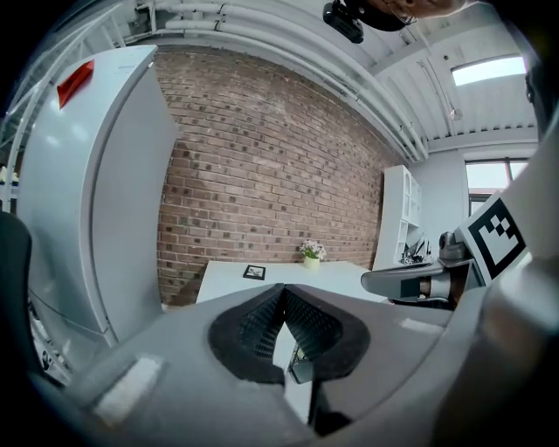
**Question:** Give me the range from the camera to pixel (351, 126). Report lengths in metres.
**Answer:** I'd say 1.165 m.

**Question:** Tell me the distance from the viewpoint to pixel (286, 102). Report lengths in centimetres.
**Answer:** It's roughly 86.8 cm from the lens.

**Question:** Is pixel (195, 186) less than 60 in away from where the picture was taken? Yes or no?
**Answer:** Yes.

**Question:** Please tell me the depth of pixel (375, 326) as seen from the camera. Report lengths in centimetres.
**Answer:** I'd estimate 4.3 cm.

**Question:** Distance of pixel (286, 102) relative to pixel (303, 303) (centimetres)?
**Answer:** About 128.7 cm.

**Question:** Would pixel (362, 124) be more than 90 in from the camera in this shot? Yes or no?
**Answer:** No.

